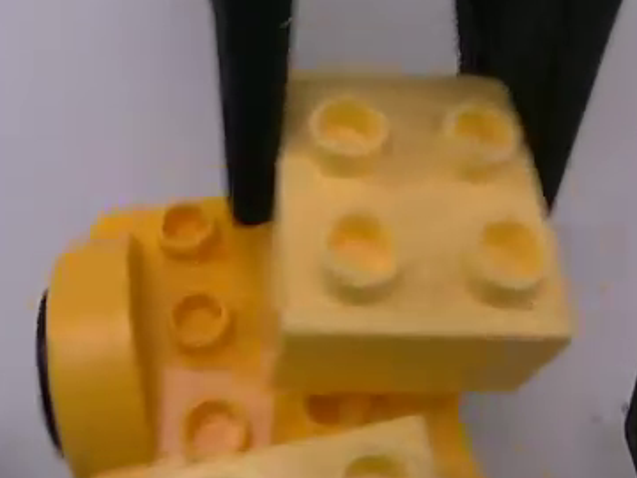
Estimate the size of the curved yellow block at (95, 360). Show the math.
Actual size ≈ 2.8 cm
Opposite edges: (84, 244), (107, 470)
Apparent size = √((107 − 84)² + (470 − 244)²) = 227 px
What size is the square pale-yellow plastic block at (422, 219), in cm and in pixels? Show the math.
Actual size ≈ 3.9 cm
Opposite edges: (422, 78), (422, 390)
Apparent size = 390 − 78 = 312 px
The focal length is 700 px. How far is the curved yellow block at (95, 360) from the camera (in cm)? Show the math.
Distance from the camera = focal length × actual size / apparent size = 700 × 2.8 / 227 = 8.6 cm
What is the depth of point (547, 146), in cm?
8.8
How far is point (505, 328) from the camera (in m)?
0.072
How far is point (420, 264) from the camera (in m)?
0.076
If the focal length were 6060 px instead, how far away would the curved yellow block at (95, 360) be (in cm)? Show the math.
Distance from the camera = focal length × actual size / apparent size = 6060 × 2.8 / 227 = 74.7 cm
